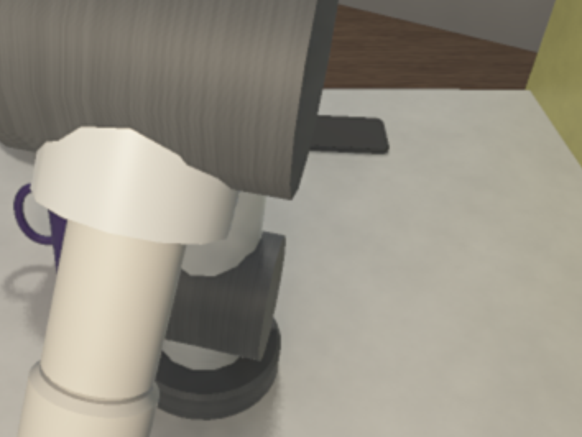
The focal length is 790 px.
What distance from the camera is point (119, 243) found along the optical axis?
29.2 centimetres

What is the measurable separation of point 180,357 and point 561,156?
0.60 meters

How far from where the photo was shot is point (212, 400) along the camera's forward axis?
64.8 cm

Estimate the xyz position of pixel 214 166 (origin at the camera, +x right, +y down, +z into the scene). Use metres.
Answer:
(-0.027, -0.018, 0.273)

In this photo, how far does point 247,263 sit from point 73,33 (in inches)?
14.72

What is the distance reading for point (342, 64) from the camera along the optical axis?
2.81 meters

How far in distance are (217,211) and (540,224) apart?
70.1 centimetres

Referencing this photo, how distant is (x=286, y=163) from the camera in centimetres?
26.4

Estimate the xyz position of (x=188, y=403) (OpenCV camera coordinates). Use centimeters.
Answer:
(-8.6, 15.4, 64.9)

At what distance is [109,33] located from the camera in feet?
0.81

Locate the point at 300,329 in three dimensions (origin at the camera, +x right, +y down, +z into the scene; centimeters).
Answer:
(0.8, 10.7, 76.0)

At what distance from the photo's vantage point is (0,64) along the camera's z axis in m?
0.26

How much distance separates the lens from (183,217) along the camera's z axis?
281 millimetres

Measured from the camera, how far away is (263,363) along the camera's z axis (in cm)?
67.9

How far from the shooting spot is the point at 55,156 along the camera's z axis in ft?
0.92
